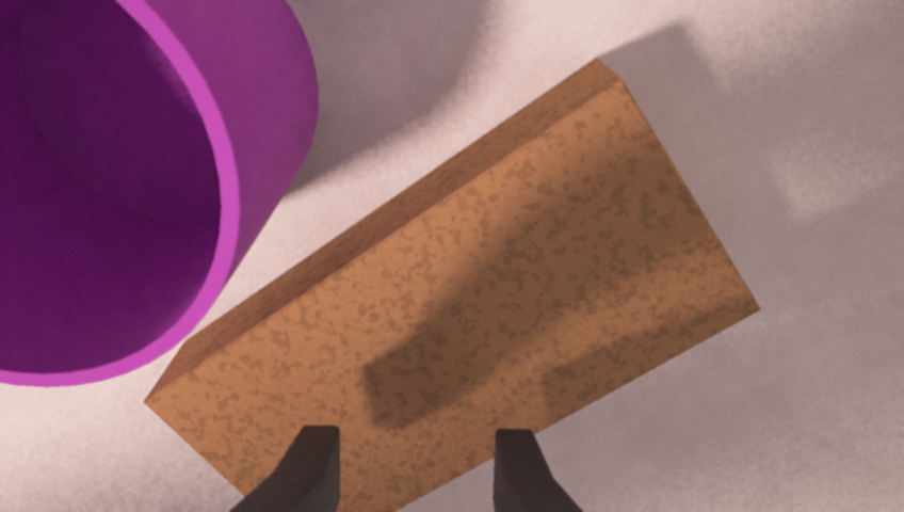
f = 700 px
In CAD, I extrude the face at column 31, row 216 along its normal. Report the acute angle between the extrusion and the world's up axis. 89°
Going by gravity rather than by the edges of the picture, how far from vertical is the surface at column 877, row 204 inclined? 90°
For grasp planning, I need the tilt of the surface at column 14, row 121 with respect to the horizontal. 89°
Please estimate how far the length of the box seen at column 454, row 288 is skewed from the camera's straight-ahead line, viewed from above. 54°
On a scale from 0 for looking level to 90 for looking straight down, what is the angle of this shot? 66°
